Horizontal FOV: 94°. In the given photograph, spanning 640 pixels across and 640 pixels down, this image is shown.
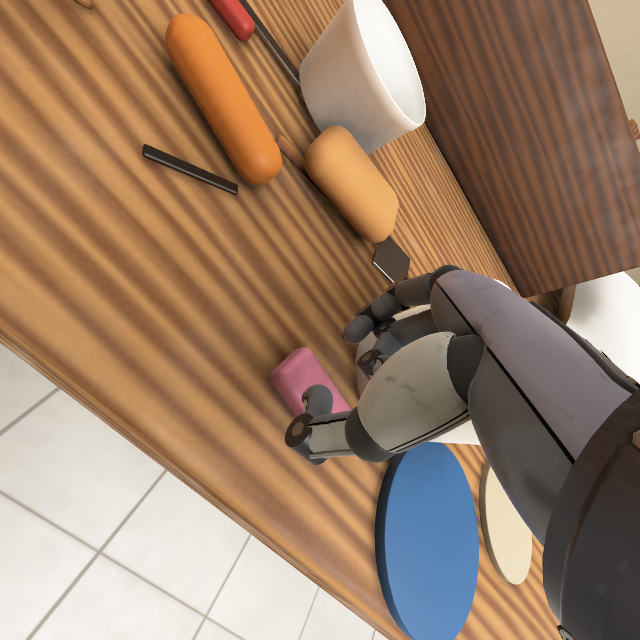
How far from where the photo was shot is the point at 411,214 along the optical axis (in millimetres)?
320

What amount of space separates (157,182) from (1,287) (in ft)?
0.25

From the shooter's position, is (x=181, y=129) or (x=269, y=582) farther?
(x=269, y=582)

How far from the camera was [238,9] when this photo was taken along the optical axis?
0.644 feet

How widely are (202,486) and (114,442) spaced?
0.72m

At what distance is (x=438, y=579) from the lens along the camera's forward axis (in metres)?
0.19

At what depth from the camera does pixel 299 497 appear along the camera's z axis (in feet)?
0.48

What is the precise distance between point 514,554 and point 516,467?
0.987 feet

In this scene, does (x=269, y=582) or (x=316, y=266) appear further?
(x=269, y=582)

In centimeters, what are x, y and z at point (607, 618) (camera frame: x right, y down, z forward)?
(3.4, 3.5, 3.5)

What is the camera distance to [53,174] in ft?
0.38

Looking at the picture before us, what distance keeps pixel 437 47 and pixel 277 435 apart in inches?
19.03

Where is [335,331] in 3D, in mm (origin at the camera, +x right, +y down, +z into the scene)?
(10, 8, 196)

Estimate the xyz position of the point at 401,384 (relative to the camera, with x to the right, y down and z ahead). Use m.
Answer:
(0.022, 0.017, 0.080)

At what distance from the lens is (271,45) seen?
0.739ft

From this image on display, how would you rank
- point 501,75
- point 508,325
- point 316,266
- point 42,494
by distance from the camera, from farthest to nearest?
point 42,494 > point 501,75 > point 316,266 > point 508,325

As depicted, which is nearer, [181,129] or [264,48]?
[181,129]

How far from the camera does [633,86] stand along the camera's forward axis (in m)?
1.94

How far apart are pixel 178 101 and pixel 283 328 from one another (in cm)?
13.6

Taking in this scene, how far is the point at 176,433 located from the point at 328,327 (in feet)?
0.34

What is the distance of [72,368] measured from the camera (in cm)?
10.6

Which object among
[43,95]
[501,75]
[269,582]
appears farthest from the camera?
[269,582]

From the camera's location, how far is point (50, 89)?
0.404ft
